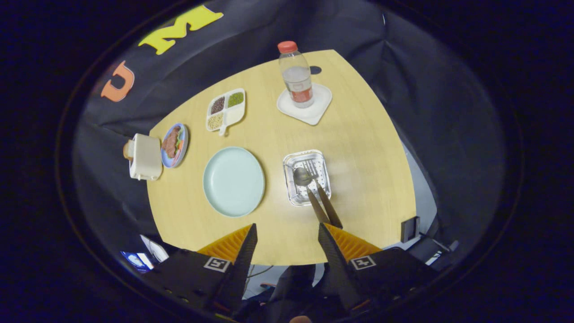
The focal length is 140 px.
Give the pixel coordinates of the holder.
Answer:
(291, 161)

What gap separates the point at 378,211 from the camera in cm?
28.6

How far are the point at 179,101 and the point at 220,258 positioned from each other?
0.910 metres

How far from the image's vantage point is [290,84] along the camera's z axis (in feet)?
0.872

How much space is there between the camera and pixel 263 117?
0.396 m

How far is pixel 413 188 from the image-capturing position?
27.3cm

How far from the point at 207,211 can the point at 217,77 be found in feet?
2.256

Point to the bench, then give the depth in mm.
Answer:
[358,148], 326 mm

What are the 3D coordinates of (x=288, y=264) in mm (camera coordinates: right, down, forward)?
(-7, 314, 301)

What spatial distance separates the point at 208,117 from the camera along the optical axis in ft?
1.425

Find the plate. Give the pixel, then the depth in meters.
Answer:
(233,181), 0.372 meters

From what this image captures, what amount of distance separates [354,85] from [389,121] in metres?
0.169

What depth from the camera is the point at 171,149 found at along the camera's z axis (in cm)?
43.0

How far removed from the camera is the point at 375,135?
32.2 centimetres

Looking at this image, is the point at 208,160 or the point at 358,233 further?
the point at 208,160

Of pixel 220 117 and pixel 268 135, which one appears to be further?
pixel 220 117

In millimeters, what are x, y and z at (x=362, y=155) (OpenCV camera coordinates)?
(172, -22, 321)

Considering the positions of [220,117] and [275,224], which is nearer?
[275,224]

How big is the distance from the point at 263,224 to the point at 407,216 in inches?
15.43

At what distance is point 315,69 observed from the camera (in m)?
0.399
